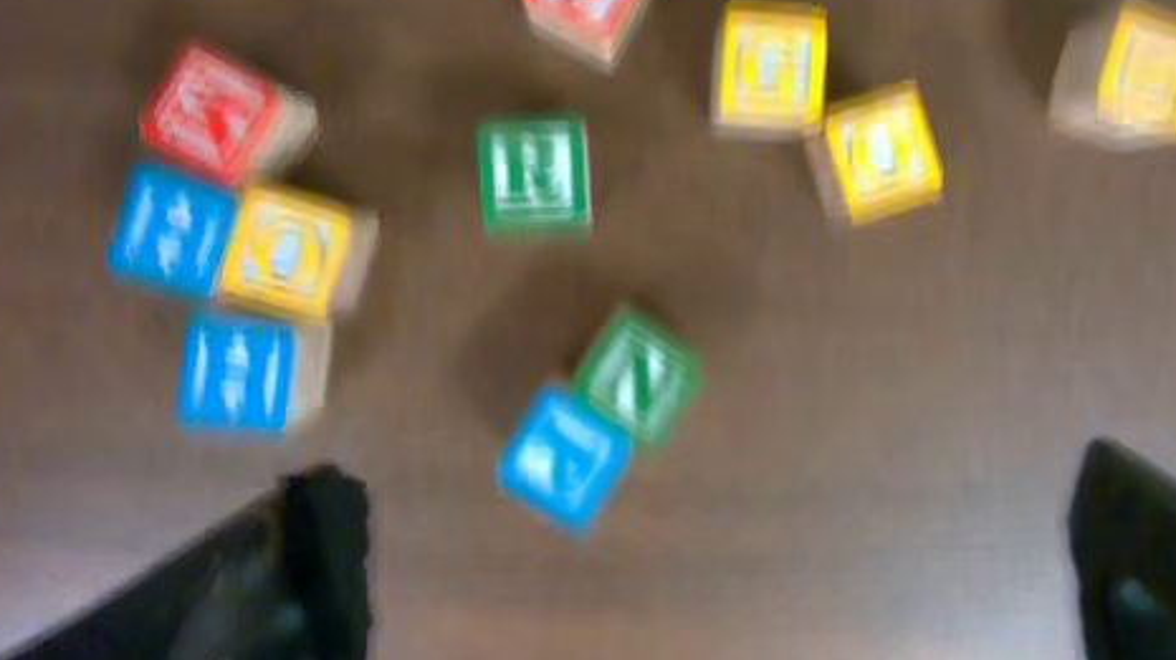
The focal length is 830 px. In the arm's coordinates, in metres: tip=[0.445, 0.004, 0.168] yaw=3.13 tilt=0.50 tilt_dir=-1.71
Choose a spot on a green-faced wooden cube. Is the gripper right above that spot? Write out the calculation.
Green-faced wooden cube: at (636, 383)
Going straight down, the gripper lands at: (653, 350)
Gap right in the picture ≈ -0.005 m
Gap up in the picture ≈ -0.009 m
Picture right, in the arm's axes = (cos(yaw), sin(yaw)) = (cos(3.13), sin(3.13)) = (-1.000, 0.012)
Picture up, in the arm's axes = (-sin(yaw), cos(yaw)) = (-0.012, -1.000)
Move = gap right * picture right + gap up * picture up = -0.005 * (-1.000, 0.012) + (-0.009) * (-0.012, -1.000) = (0.005, 0.009) m
New position = tip + move = (0.445, 0.004) + (0.005, 0.009) = (0.450, 0.013) m
Length of the move = sqrt(0.005^2 + 0.009^2) = 0.010 m
Lined up (within 0.02 m)? 0.010 < 0.02, so yes
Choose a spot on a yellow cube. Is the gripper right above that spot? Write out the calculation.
Yellow cube: at (294, 226)
Going straight down, the gripper lands at: (653, 350)
Gap right in the picture ≈ -0.102 m
Gap up in the picture ≈ 0.036 m
Picture right, in the arm's axes = (cos(yaw), sin(yaw)) = (cos(3.13), sin(3.13)) = (-1.000, 0.012)
Picture up, in the arm's axes = (-sin(yaw), cos(yaw)) = (-0.012, -1.000)
Move = gap right * picture right + gap up * picture up = -0.102 * (-1.000, 0.012) + 0.036 * (-0.012, -1.000) = (0.102, -0.037) m
New position = tip + move = (0.445, 0.004) + (0.102, -0.037) = (0.547, -0.033) m
Length of the move = sqrt(0.102^2 + (-0.037)^2) = 0.109 m
Lined up (within 0.02 m)? 0.109 >= 0.02, so no
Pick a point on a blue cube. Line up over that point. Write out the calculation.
Blue cube: at (565, 466)
Going straight down, the gripper lands at: (653, 350)
Gap right in the picture ≈ -0.025 m
Gap up in the picture ≈ -0.033 m
Picture right, in the arm's axes = (cos(yaw), sin(yaw)) = (cos(3.13), sin(3.13)) = (-1.000, 0.012)
Picture up, in the arm's axes = (-sin(yaw), cos(yaw)) = (-0.012, -1.000)
Move = gap right * picture right + gap up * picture up = -0.025 * (-1.000, 0.012) + (-0.033) * (-0.012, -1.000) = (0.025, 0.033) m
New position = tip + move = (0.445, 0.004) + (0.025, 0.033) = (0.470, 0.037) m
Length of the move = sqrt(0.025^2 + 0.033^2) = 0.041 m
Already lined up (within 0.02 m)? 0.041 >= 0.02, so no
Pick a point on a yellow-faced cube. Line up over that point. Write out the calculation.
Yellow-faced cube: at (772, 36)
Going straight down, the gripper lands at: (653, 350)
Gap right in the picture ≈ 0.035 m
Gap up in the picture ≈ 0.093 m
Picture right, in the arm's axes = (cos(yaw), sin(yaw)) = (cos(3.13), sin(3.13)) = (-1.000, 0.012)
Picture up, in the arm's axes = (-sin(yaw), cos(yaw)) = (-0.012, -1.000)
Move = gap right * picture right + gap up * picture up = 0.035 * (-1.000, 0.012) + 0.093 * (-0.012, -1.000) = (-0.036, -0.093) m
New position = tip + move = (0.445, 0.004) + (-0.036, -0.093) = (0.409, -0.089) m
Length of the move = sqrt((-0.036)^2 + (-0.093)^2) = 0.100 m
Already lined up (within 0.02 m)? 0.100 >= 0.02, so no
